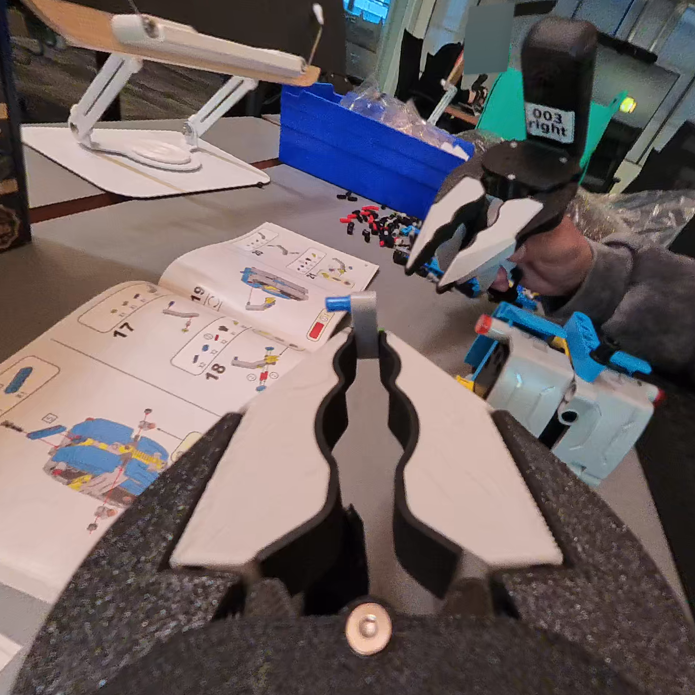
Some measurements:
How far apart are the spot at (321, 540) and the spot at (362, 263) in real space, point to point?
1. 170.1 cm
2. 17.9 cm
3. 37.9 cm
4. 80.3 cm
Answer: 3
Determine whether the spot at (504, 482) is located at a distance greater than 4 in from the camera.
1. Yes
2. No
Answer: 2
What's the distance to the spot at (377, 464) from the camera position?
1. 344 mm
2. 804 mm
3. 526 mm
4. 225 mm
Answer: 4
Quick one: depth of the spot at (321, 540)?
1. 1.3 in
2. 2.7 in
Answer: 2
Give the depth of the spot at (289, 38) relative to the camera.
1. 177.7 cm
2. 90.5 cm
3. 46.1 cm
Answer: 3
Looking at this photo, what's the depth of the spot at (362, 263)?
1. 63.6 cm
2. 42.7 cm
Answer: 2
